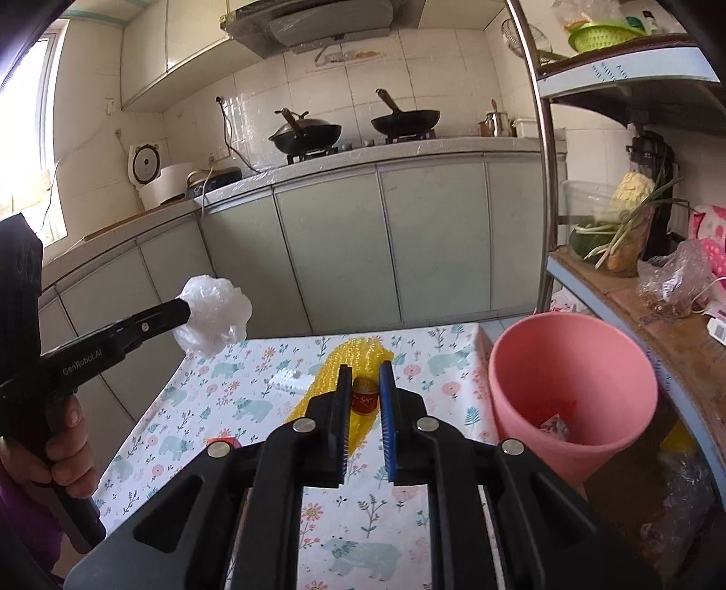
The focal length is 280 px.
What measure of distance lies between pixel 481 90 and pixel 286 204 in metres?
1.245

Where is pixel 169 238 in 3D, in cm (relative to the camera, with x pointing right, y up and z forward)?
(-71.9, 22.2, 83.2)

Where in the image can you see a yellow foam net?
[359, 354]

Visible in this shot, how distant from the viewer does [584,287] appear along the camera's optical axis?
15.52 inches

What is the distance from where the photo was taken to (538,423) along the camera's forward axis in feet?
1.142

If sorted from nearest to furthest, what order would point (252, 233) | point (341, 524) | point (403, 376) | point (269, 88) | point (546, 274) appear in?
point (341, 524) < point (403, 376) < point (546, 274) < point (252, 233) < point (269, 88)

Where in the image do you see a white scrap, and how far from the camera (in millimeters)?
[291,379], 360 millimeters

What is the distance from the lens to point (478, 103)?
3.844ft

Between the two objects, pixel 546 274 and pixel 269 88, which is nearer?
pixel 546 274

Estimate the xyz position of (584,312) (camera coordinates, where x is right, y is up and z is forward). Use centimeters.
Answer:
(51.2, -3.1, 50.4)

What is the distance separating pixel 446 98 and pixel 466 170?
2.317 ft

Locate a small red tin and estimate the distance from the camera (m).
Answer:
[365, 397], 0.120 m

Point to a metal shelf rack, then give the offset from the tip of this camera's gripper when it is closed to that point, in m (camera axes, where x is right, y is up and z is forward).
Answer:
[551,181], offset (0.393, 0.284, 0.327)

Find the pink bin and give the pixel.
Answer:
[572,395]

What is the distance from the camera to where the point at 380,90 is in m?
0.747

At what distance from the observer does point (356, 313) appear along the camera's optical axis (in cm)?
117.8

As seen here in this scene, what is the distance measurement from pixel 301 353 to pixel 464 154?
86.3 centimetres

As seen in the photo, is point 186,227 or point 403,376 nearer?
point 403,376

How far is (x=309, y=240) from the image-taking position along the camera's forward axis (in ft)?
3.402

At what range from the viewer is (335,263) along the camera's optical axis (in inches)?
42.40

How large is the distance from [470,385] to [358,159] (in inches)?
32.85

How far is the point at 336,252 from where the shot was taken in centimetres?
105.5
